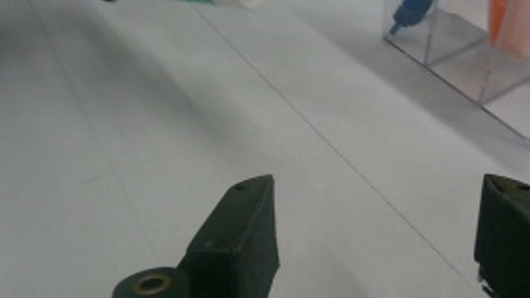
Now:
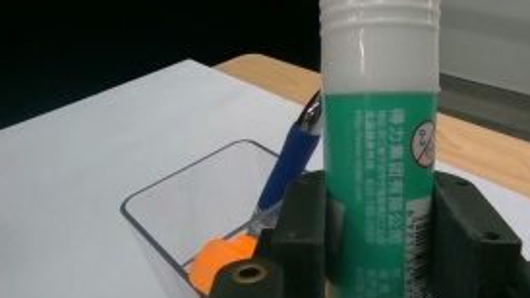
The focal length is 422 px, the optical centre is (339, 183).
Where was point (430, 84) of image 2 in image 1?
out of view
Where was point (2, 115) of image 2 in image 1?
out of view
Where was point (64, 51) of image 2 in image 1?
out of view
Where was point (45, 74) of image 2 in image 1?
out of view
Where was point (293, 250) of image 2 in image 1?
on the gripper
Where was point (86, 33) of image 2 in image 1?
out of view
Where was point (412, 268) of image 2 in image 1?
moved
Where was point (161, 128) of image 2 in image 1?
out of view
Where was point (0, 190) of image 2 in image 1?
out of view
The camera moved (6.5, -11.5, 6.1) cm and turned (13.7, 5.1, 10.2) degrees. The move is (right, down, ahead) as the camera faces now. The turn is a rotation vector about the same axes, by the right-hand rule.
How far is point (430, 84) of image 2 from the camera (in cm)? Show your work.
Same point in image 1: out of view, so can't triangulate
Depth by eye: about 8.4 cm
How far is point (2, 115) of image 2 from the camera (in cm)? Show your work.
Same point in image 1: out of view, so can't triangulate
Depth by eye: about 78.0 cm
